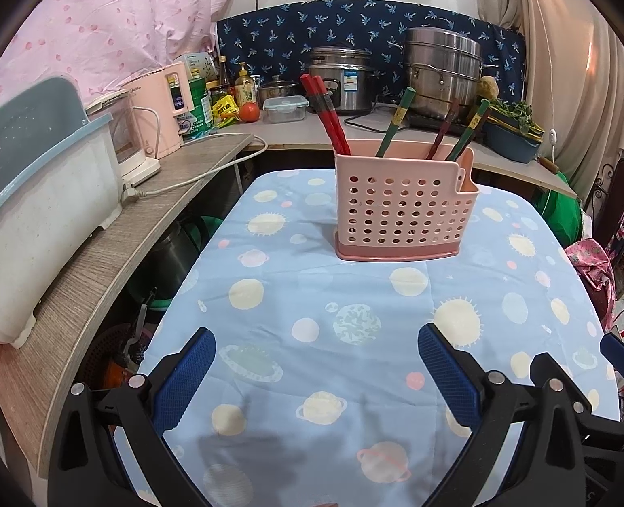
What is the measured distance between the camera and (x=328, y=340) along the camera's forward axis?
9.86 inches

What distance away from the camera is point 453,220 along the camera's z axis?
28.6cm

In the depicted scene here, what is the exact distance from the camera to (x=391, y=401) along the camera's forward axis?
195mm

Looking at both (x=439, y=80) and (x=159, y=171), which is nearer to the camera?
(x=159, y=171)

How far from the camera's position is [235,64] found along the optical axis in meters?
0.907

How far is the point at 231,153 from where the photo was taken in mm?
496

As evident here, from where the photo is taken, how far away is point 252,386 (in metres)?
0.216

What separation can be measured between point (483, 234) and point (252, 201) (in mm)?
424

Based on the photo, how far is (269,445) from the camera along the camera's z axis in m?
0.171

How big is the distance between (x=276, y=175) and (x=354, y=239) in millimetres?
309

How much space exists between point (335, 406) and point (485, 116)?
328 millimetres

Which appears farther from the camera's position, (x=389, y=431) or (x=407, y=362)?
(x=407, y=362)

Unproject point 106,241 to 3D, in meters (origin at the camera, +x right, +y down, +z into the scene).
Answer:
(-0.324, -0.019, 0.293)

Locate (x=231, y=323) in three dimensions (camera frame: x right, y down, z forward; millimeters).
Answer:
(-93, 81, 271)

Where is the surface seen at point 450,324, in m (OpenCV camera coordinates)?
(0.158, 0.081, 0.245)

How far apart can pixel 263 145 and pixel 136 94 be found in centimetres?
37.4

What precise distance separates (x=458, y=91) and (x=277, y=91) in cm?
69.1

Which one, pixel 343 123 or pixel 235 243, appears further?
pixel 343 123

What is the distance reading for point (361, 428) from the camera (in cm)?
18.0

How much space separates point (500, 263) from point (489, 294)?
0.247 feet

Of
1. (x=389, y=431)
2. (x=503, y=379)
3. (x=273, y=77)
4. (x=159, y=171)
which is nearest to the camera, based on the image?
(x=503, y=379)

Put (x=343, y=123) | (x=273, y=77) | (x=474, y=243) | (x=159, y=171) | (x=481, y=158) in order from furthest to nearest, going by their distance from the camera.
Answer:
(x=273, y=77) → (x=343, y=123) → (x=481, y=158) → (x=159, y=171) → (x=474, y=243)

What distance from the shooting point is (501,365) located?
0.195m
